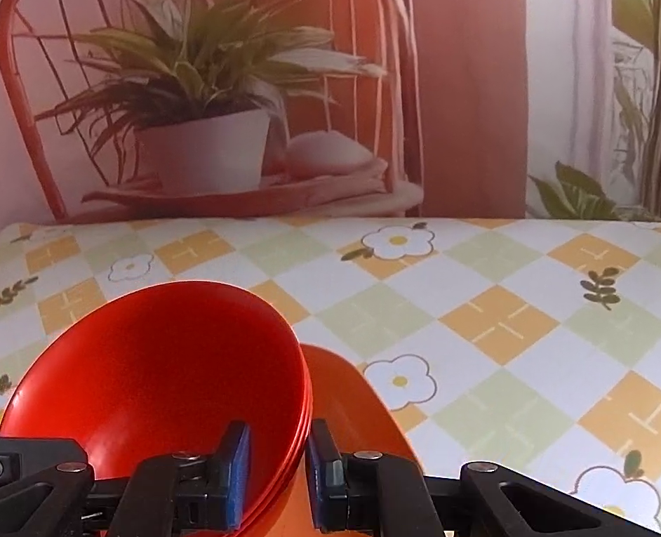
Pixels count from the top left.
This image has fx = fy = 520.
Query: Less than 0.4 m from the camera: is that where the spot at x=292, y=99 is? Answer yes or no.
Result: No
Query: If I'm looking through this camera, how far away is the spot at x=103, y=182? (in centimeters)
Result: Around 56.7 cm
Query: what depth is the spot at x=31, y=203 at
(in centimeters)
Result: Around 57.1 cm
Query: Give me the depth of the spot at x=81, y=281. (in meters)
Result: Around 0.424 m
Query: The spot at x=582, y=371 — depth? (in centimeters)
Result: Around 27.9 cm
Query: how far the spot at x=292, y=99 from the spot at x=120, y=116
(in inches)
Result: Around 7.2 in
